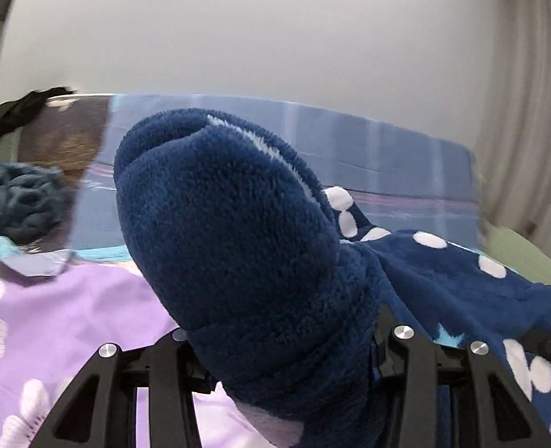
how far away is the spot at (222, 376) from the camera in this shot 7.1 centimetres
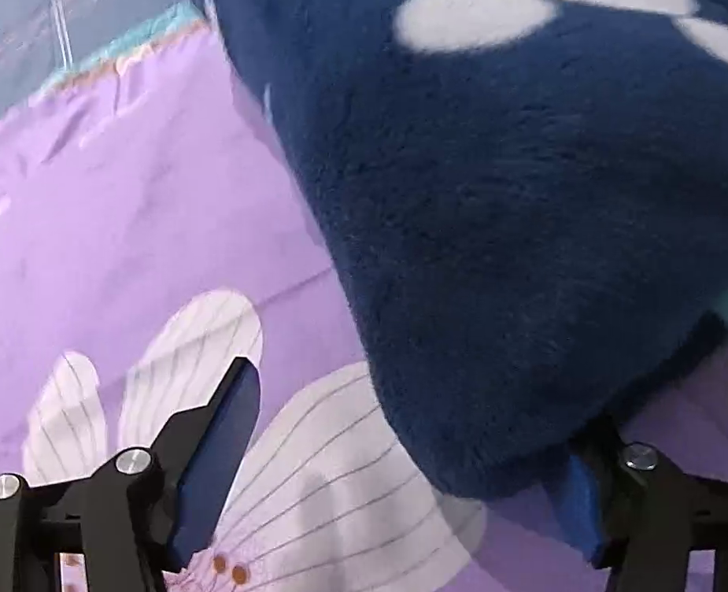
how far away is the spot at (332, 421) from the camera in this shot 14.4 centimetres
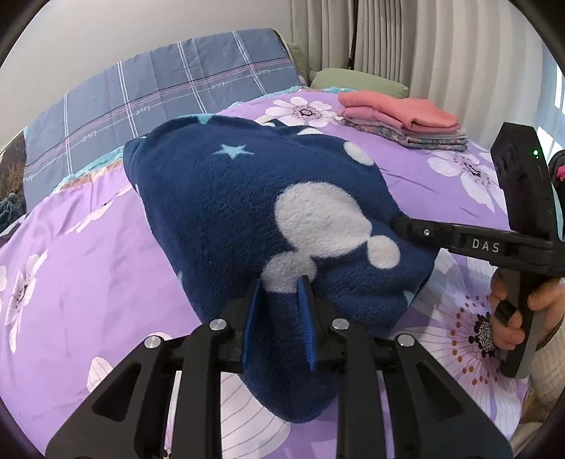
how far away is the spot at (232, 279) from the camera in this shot 11.2 centimetres
